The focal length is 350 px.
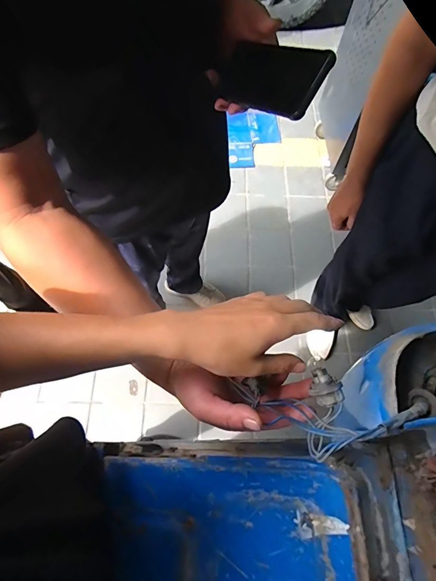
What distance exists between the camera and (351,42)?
1.410 metres

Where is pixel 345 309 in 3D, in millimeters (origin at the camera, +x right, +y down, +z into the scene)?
(548, 83, 1510)

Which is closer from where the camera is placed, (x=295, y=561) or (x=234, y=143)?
(x=295, y=561)

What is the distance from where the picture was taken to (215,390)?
350 mm

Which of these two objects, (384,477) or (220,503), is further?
(220,503)

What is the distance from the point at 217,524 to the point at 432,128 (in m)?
0.660

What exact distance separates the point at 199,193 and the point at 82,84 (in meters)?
0.272

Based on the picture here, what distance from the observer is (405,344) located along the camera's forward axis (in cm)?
40.6

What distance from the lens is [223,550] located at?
1.438 ft

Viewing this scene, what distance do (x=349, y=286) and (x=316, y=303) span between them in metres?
0.261

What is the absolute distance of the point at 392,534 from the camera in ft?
1.286

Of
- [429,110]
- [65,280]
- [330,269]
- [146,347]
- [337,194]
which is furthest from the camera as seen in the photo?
[330,269]

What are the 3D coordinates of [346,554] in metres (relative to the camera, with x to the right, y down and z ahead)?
(0.135, 0.279, 0.370)

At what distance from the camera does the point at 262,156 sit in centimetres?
182.5

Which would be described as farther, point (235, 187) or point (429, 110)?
point (235, 187)

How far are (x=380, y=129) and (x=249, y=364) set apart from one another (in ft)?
1.896

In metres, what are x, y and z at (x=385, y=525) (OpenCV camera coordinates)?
(0.190, 0.268, 0.399)

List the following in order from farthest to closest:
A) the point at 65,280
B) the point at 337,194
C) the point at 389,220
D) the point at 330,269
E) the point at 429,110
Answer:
the point at 330,269 → the point at 337,194 → the point at 389,220 → the point at 429,110 → the point at 65,280

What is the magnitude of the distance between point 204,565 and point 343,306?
1224mm

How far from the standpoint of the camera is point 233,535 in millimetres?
437

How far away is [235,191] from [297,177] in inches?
12.83

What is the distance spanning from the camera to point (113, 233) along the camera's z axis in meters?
0.659

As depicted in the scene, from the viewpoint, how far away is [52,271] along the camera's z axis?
1.208 ft
